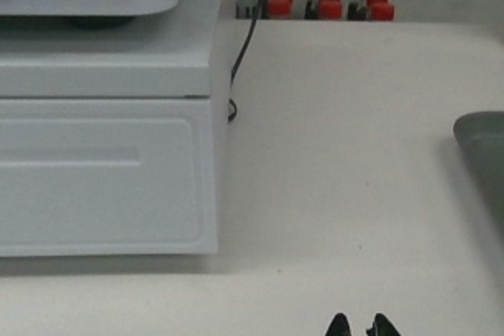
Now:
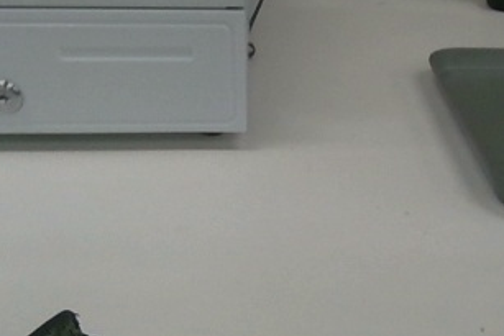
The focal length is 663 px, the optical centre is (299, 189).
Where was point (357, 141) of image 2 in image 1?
[366, 256]
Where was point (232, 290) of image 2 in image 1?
out of view
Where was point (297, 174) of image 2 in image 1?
[286, 317]
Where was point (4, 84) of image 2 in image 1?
out of view
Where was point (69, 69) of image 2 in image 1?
out of view
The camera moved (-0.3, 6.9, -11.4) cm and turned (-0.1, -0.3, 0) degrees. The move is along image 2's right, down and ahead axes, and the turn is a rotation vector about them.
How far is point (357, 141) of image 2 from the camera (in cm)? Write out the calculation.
In image 1: (366, 256)
Lens distortion: small
Corrected for the turn = (366, 256) rotated by (0.1, 0.3, 0) degrees = (369, 255)
Disparity in y = 255 - 141 = 114 px
Pixels from centre = 255 - 189 = 66 px
Depth = (focal length × move down - pixels from centre × move ahead) / disparity = (663 × 6.9 - 66 × (-11.4)) / 114 = (4574.7 - (-752.4)) / 114 = 5327.1 / 114 = 46.7 cm
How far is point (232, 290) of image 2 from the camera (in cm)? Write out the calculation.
In image 1: out of view, so can't triangulate
Estimated depth ≈ 31.9 cm
